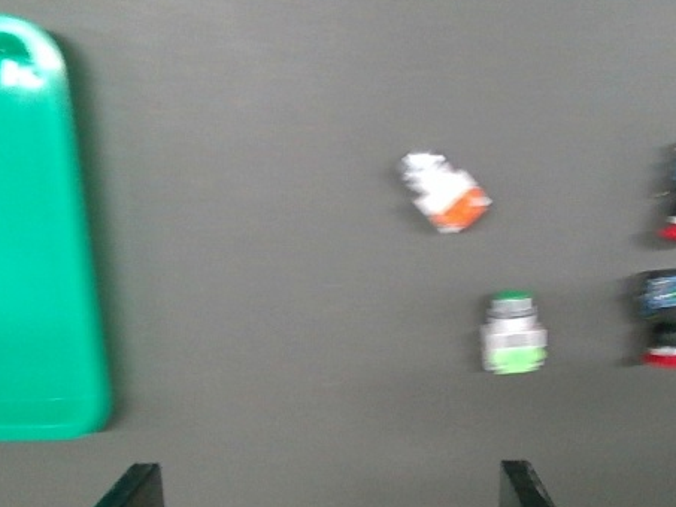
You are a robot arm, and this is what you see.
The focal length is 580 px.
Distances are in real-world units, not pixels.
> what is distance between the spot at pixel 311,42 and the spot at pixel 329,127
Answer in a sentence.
The real-world distance between the spot at pixel 311,42 and the spot at pixel 329,127 is approximately 6.4 cm.
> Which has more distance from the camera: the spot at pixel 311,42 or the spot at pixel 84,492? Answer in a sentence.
In this photo, of the spot at pixel 84,492 and the spot at pixel 311,42, the more distant one is the spot at pixel 84,492.
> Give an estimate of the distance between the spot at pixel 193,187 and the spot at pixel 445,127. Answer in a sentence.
distance from the spot at pixel 193,187 to the spot at pixel 445,127 is roughly 20.4 cm
